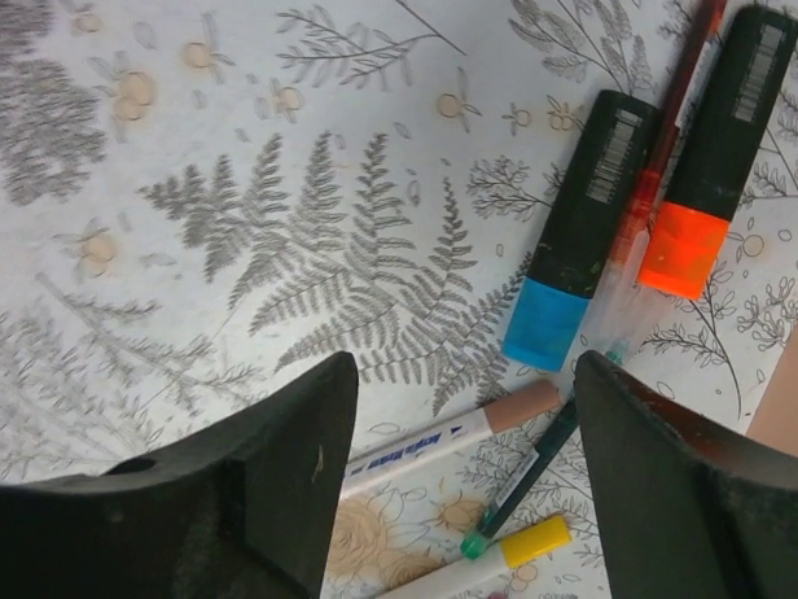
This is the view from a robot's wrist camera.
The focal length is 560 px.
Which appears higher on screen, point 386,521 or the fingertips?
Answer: The fingertips.
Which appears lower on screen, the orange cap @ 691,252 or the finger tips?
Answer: The finger tips.
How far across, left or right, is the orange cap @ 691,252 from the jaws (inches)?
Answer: Right: 3.3in.
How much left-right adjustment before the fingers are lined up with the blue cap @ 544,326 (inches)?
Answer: Right: 1.2in.
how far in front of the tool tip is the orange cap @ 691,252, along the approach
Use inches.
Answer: 2.5in.
